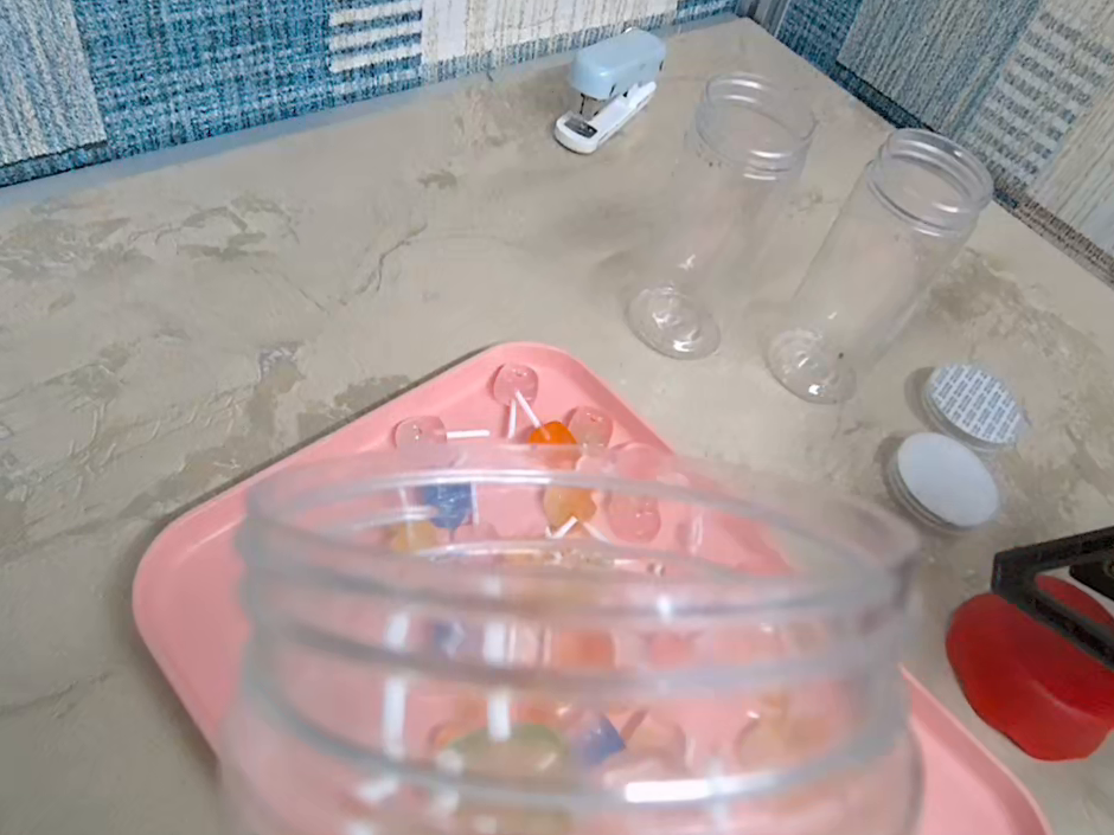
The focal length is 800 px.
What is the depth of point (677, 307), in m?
0.439
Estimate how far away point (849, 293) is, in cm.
39.8
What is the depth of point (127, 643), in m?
0.284
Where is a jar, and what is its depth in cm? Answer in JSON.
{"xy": [903, 225], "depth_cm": 35.0}
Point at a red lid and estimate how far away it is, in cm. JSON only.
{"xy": [1045, 693], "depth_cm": 31.6}
